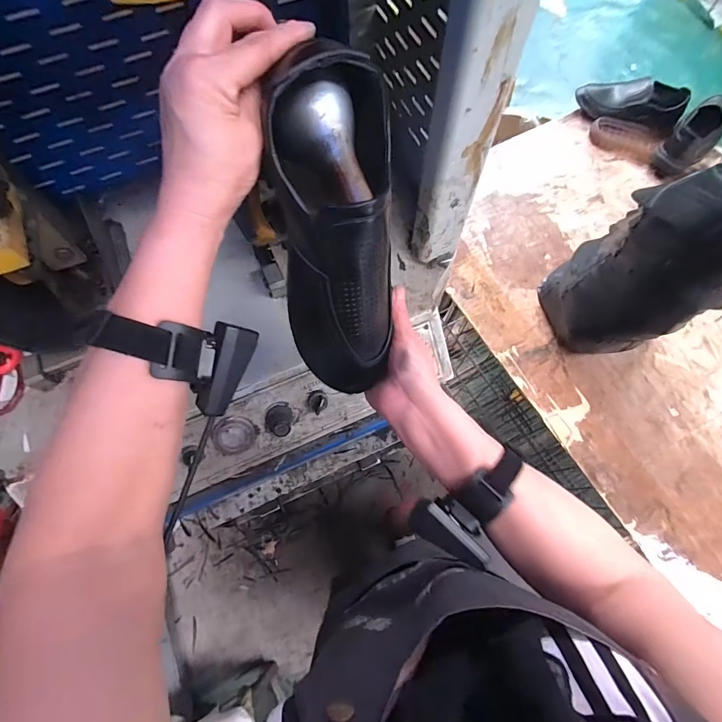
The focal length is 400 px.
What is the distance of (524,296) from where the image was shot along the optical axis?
81.8 cm

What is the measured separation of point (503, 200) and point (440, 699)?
3.029 ft

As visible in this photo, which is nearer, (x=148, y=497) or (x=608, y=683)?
(x=608, y=683)

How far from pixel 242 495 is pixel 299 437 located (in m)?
0.594

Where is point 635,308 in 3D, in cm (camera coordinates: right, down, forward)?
(39.5, -7.6, 57.0)

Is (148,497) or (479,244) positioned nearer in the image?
(148,497)

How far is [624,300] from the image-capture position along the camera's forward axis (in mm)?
580

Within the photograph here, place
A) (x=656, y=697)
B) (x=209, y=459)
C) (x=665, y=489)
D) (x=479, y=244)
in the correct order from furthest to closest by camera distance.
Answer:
(x=479, y=244) > (x=665, y=489) > (x=209, y=459) > (x=656, y=697)

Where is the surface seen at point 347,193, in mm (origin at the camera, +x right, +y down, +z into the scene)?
(-9, -114, 270)

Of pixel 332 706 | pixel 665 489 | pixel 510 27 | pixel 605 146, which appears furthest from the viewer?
pixel 605 146

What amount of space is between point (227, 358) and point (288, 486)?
895mm

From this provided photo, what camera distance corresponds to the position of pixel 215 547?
4.045 ft

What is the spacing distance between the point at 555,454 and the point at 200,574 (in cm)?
107.2

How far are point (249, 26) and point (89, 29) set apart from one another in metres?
0.456

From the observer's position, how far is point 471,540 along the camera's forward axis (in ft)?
1.101

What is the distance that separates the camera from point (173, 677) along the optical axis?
101.1 cm

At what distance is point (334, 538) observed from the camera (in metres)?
1.270

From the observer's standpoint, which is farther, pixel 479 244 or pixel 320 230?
pixel 479 244

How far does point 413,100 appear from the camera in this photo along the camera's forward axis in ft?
1.904

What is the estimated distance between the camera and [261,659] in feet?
3.751

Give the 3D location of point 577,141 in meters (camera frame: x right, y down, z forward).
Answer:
(0.534, -0.543, 0.978)

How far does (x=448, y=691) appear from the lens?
216 mm

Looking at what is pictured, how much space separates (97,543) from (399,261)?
52.3 centimetres
